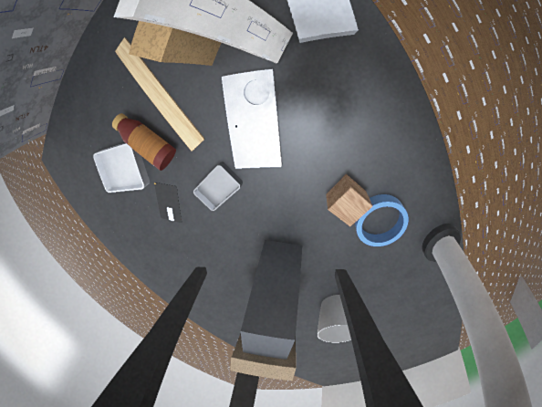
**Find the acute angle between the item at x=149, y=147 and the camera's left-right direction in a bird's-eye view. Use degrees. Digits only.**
37

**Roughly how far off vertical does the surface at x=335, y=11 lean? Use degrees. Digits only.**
90

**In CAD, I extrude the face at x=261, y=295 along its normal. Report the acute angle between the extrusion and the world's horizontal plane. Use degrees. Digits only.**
0

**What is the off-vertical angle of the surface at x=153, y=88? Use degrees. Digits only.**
90

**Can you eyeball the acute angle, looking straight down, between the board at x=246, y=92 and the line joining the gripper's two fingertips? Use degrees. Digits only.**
86

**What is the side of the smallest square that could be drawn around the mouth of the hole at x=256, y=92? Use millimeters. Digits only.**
36

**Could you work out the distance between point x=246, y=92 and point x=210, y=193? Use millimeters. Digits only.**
182

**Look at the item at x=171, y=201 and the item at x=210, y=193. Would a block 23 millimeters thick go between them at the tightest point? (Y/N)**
Y

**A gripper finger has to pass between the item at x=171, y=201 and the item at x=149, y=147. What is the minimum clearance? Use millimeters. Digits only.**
46

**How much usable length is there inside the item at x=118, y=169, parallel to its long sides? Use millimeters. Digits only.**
128

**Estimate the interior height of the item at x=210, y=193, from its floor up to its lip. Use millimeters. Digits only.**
13

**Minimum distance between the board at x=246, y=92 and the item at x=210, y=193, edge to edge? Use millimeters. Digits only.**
11

